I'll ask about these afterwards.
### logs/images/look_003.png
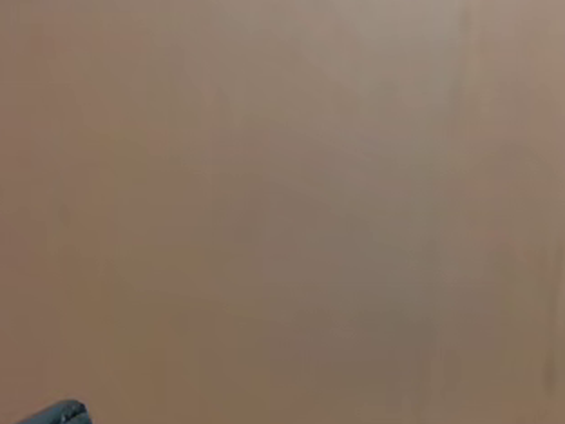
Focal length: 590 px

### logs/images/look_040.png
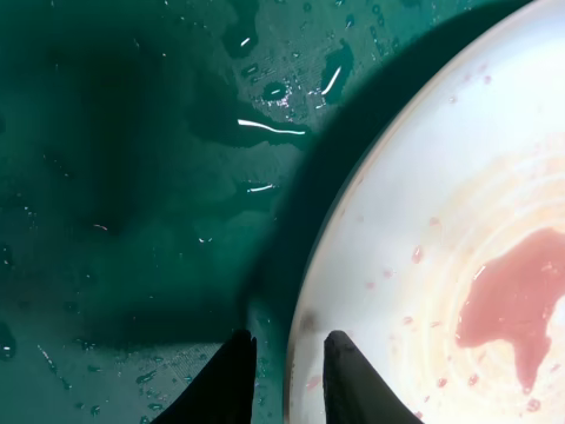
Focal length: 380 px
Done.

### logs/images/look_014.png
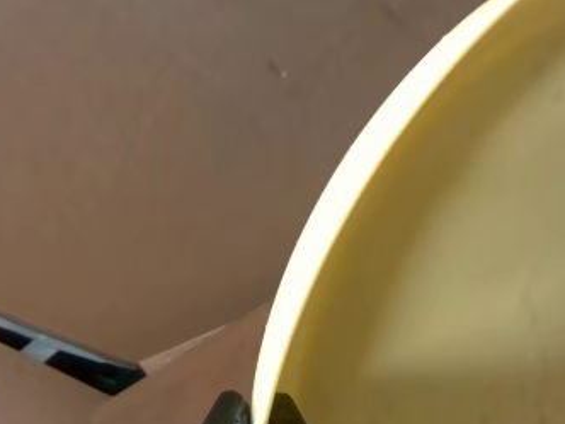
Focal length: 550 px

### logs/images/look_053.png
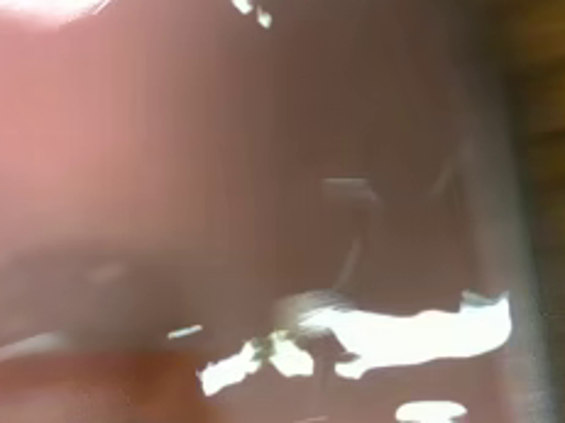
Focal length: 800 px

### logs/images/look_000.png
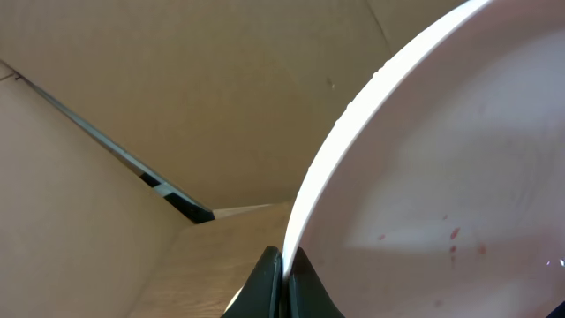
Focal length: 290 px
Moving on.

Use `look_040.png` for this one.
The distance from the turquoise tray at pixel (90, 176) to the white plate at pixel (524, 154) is 11.7 centimeters.
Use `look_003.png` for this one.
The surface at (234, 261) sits 62.0 centimeters from the camera.
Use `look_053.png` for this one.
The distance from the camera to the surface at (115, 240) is 13.7 centimeters.
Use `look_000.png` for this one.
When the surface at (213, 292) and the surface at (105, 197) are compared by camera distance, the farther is the surface at (105, 197).
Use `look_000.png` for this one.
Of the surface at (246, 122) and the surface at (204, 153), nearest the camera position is the surface at (246, 122).
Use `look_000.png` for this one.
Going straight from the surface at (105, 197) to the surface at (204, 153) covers 36.6 centimeters.
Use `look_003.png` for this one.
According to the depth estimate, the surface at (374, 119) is 60.4 centimeters from the camera.
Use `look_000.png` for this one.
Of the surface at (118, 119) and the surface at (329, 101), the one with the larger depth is the surface at (118, 119).
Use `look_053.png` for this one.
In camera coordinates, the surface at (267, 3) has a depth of 11.1 centimeters.
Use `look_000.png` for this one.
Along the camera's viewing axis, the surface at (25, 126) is 72.8 centimeters out.
